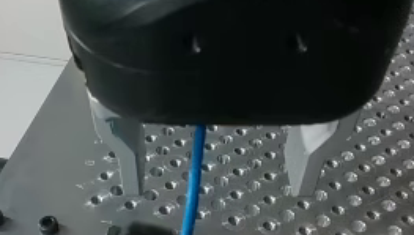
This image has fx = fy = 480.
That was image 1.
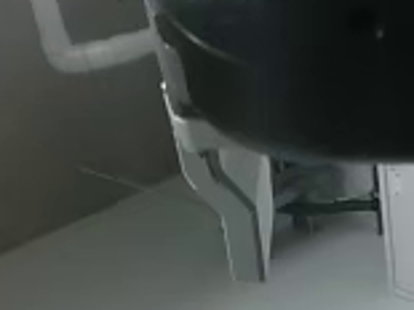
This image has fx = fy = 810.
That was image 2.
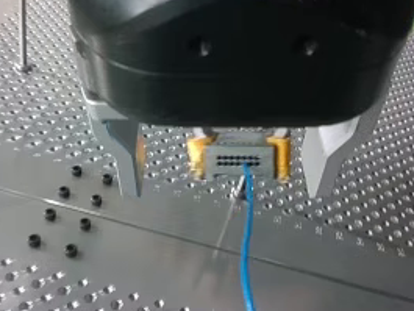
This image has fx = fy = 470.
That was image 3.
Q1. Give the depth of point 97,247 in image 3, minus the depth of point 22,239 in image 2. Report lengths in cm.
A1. -219.2 cm

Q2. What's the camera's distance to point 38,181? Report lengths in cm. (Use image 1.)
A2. 27.7 cm

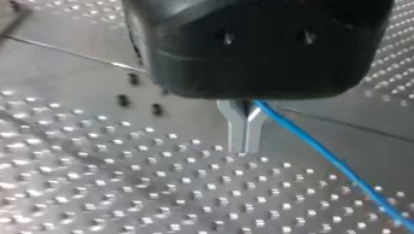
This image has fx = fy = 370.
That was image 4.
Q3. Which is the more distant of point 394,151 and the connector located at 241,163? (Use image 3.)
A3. point 394,151

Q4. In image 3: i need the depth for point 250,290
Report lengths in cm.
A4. 38.4 cm

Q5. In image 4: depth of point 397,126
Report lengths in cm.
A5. 36.6 cm

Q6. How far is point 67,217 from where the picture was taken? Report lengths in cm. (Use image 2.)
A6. 265.4 cm

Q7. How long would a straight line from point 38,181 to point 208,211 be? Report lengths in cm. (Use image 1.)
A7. 10.2 cm

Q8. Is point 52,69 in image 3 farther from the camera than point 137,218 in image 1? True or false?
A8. true

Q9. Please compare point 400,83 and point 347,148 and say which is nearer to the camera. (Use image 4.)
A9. point 347,148

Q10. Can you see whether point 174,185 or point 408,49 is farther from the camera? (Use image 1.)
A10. point 408,49

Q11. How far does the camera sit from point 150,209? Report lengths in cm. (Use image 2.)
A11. 264.2 cm

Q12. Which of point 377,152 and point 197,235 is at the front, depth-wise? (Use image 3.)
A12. point 197,235

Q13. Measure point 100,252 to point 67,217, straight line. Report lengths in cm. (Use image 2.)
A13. 27.1 cm

